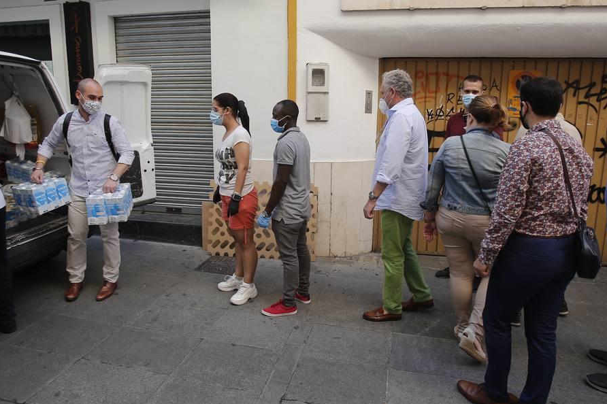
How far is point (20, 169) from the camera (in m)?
4.56
